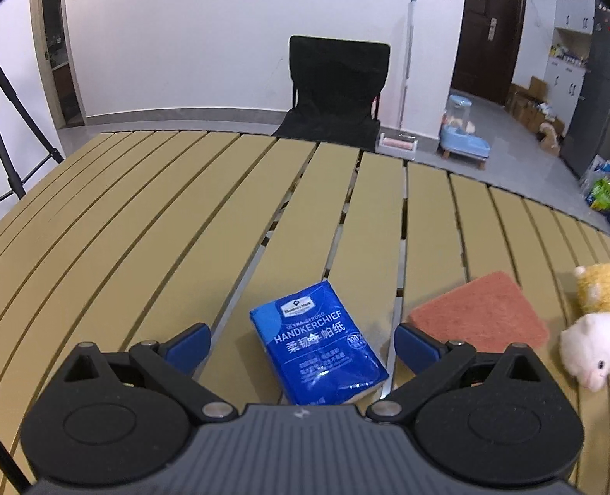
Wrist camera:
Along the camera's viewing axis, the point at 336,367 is 5.6 inches out.
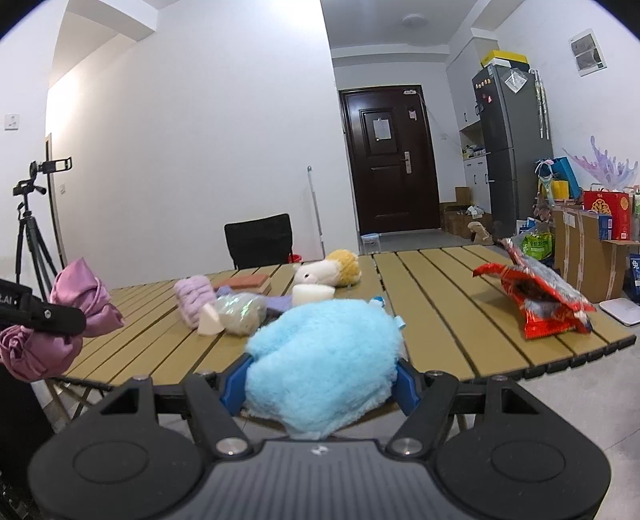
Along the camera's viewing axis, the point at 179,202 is 76.9 inches out.
